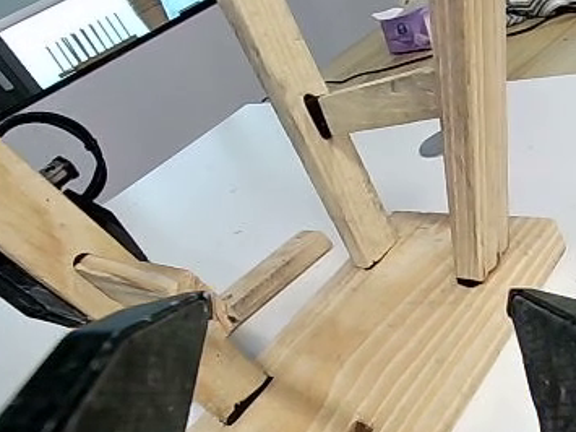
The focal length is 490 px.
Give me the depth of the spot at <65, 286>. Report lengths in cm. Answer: The camera is 24.3 cm from the spot at <65, 286>.
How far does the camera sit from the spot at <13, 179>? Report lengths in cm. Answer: Around 24.9 cm.
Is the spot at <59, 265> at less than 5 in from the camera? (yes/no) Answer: no
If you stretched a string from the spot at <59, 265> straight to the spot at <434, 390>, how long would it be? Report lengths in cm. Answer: Around 18.9 cm, point to point.
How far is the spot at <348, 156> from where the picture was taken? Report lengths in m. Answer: Its depth is about 0.317 m.
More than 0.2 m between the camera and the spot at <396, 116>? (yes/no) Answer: yes
